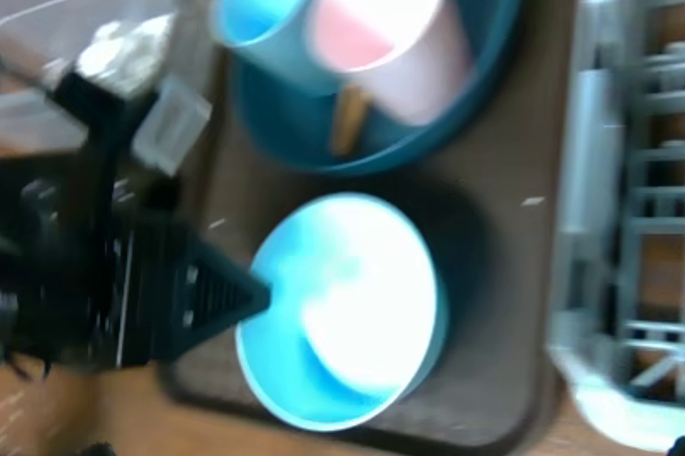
Compared to the dishwasher rack located at <663, 185>, is the dark blue plate located at <287, 117> more to the left or to the right in this photo?
left
To reach the light blue cup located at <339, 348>, does the dishwasher rack located at <663, 185> need to go left or right, judging by the image?
left
Using the light blue cup as the origin, is the dishwasher rack located at <663, 185> up or down along the image's vertical axis?
up
To reach the light blue cup, which vertical direction in the picture must the dark blue plate located at <287, 117> travel?
down
I'm curious, is the light blue cup wider than 6 centimeters?
Yes.
